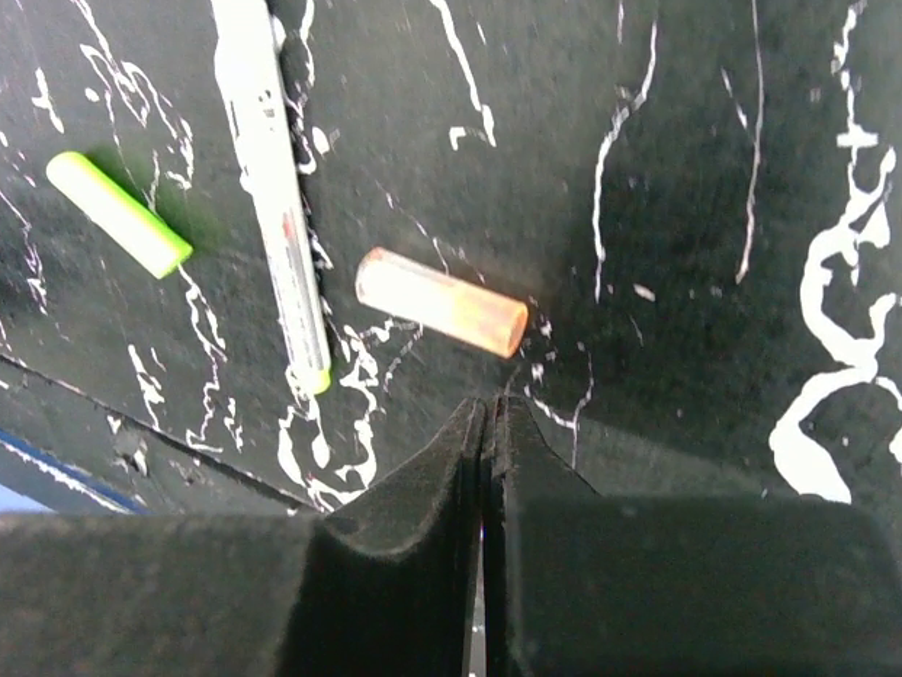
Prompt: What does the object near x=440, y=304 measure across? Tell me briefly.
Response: The object near x=440, y=304 is roughly 0.5 inches across.

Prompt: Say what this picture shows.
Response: The picture shows a dark gripper above a black, white-veined surface with a white pen-like object and two short cylinders, one green and one orange-brown.

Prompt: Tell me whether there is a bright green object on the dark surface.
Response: Yes, there is a bright green object on the dark surface.

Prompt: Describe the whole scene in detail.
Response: A black surface with white marble-like veins holds a short orange-brown cylinder, a short bright green cylinder and a long white pen-like object with a green tip. The orange-brown cylinder lies near the middle, with the white object to its left and the green cylinder farther left. Dark gripper fingers reach in from the bottom of the view.

